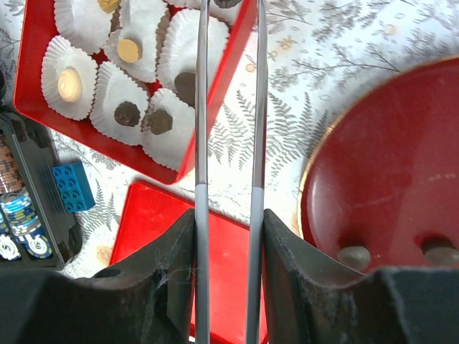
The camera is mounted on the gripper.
After a left-right mirror of this image, would the part of the red box at pixel (32,79) sit in the right or left half?
Right.
If this photo were flipped top to bottom, which half would the part of the red box at pixel (32,79) appear in, right or left?
Left.
After exchanging the two side halves of this picture, would the right half contain the small blue block at pixel (74,186)?
Yes.
In a left-to-right scan of the image, is the small blue block at pixel (74,186) met after or before the midpoint?
Before.
